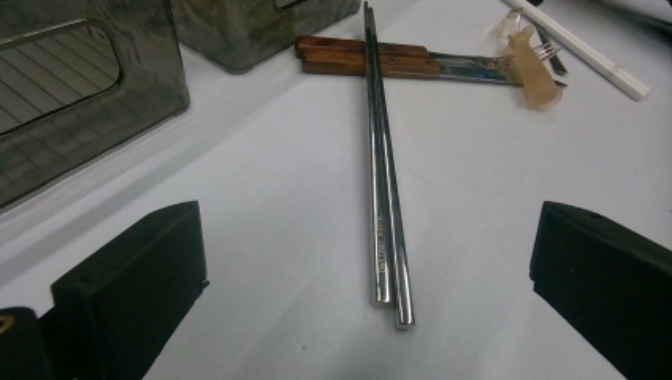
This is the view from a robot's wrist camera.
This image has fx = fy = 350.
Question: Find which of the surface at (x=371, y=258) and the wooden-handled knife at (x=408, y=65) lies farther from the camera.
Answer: the wooden-handled knife at (x=408, y=65)

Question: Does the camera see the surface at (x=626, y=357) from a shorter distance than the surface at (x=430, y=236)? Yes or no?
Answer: yes

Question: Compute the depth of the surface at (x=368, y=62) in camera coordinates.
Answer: 22.9 centimetres

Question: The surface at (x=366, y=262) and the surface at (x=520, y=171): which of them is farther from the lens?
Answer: the surface at (x=520, y=171)

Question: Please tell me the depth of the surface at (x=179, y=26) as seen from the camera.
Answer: 22.3 centimetres

